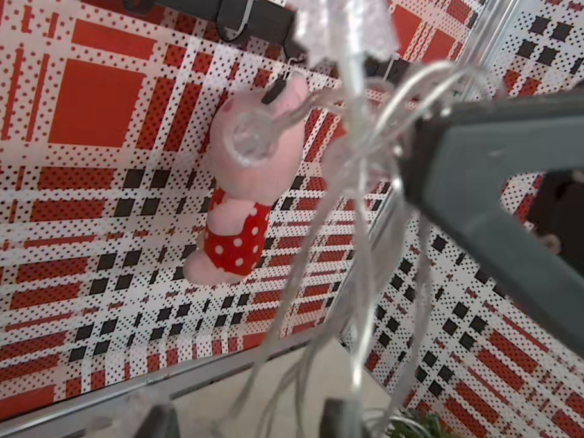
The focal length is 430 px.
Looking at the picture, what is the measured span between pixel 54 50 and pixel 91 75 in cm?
3.4

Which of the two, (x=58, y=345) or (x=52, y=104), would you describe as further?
(x=58, y=345)

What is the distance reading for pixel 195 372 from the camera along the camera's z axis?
63.8 centimetres

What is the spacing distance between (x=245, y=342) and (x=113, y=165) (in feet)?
1.407

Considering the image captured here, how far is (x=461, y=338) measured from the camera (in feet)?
2.505

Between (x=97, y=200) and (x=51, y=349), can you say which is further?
(x=51, y=349)

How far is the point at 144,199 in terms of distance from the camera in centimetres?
44.4

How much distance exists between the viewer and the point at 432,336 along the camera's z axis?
31.32 inches

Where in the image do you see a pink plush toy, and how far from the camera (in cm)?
(241, 199), 39.6 cm

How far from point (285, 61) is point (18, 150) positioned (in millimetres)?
275

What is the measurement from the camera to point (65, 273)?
430 mm

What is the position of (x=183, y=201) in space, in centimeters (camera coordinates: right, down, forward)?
(-12.5, -2.0, 48.2)

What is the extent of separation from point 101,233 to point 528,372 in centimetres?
63.8

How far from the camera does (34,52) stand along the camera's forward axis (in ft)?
0.940

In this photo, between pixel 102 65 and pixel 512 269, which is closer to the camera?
pixel 512 269

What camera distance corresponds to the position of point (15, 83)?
0.290 metres

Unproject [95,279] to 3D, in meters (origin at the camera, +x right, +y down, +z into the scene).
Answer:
(-0.219, 0.062, 0.465)

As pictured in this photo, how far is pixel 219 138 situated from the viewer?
1.226 ft
